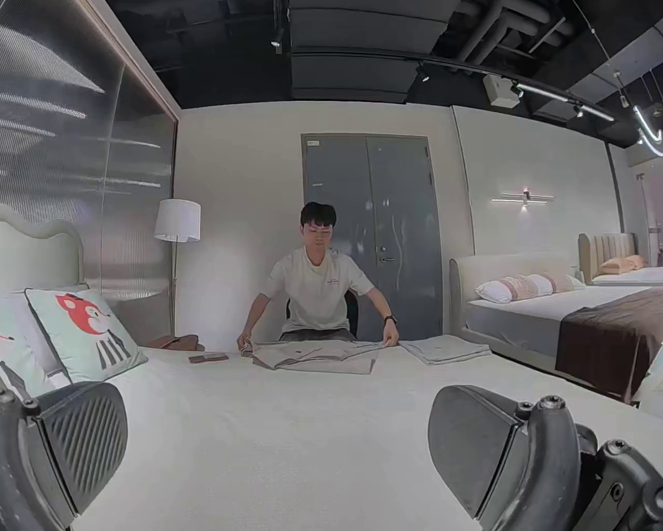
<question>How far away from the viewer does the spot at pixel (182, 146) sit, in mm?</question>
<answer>2713 millimetres</answer>
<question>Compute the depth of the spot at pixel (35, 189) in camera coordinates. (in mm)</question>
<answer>878 millimetres</answer>
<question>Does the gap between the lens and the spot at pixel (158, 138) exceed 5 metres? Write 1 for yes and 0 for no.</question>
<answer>0</answer>
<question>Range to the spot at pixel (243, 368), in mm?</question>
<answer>1055 millimetres</answer>
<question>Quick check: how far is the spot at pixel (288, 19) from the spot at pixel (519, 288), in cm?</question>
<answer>308.4 centimetres</answer>
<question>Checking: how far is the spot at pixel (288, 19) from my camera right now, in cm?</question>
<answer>175.0 centimetres</answer>
